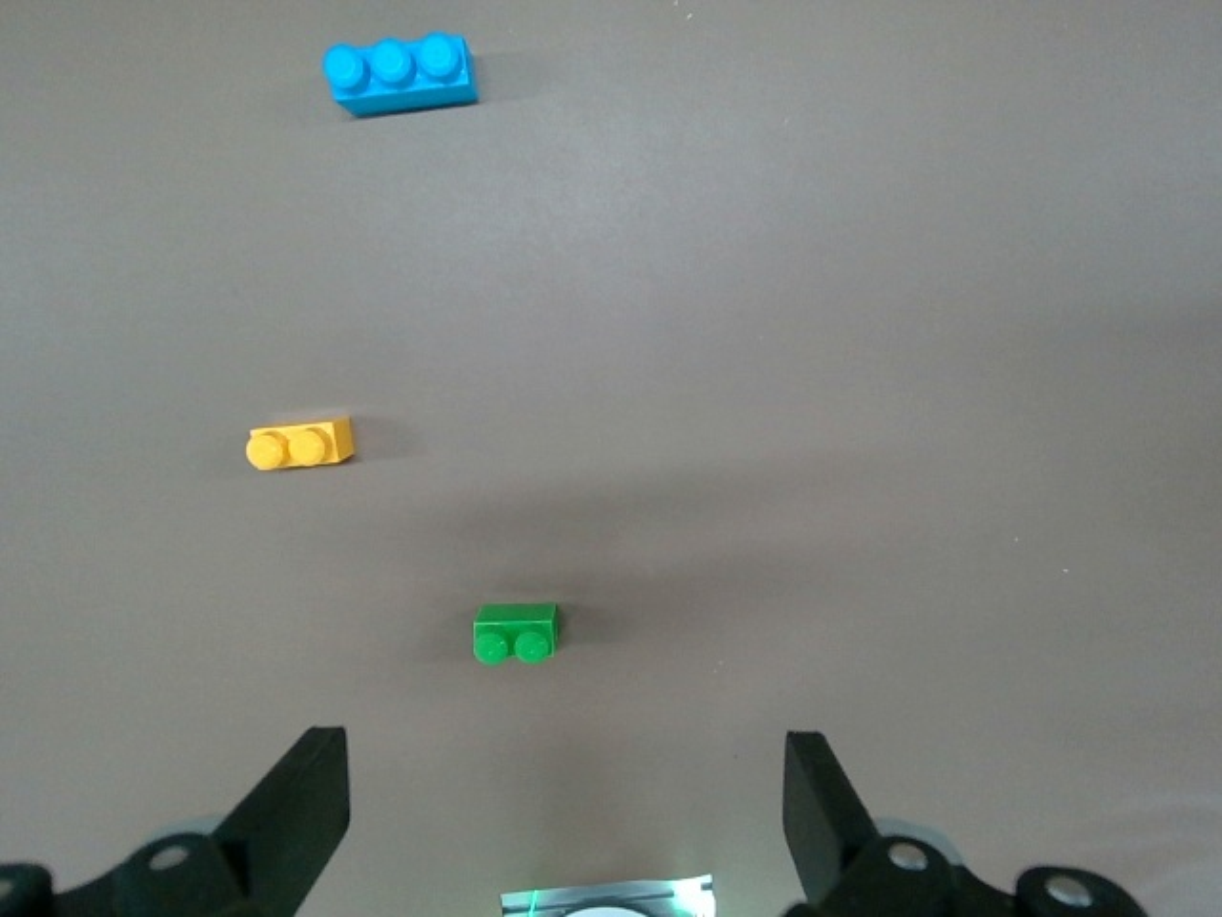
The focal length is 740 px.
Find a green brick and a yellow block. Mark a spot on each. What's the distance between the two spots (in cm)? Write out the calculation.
Green brick: at (516, 633), depth ≈ 57.5 cm
Yellow block: at (300, 446), depth ≈ 53.4 cm
Gap in the image plane ≈ 20.9 cm
Depth gap = 57.5 - 53.4 = 4.1 cm
Total distance = sqrt(gap in the image plane^2 + depth gap^2) = sqrt(20.9^2 + 4.1^2) = 21.3 cm
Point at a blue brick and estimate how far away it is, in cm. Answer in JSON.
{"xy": [398, 75], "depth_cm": 49.4}
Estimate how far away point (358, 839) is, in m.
0.66
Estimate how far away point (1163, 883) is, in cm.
68.2
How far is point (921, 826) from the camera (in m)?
0.67
